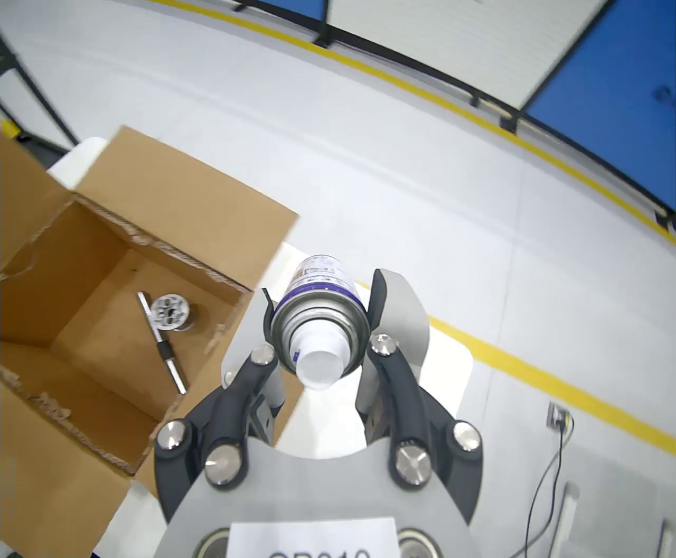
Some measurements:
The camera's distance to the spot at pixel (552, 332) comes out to 47 inches.
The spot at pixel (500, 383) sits 41 inches from the camera.
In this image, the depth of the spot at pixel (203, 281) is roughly 15 inches.
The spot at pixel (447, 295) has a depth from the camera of 46 inches.
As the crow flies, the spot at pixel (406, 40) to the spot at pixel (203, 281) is 84 inches.
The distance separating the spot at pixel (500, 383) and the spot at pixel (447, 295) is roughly 16 inches.
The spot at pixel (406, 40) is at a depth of 63 inches.
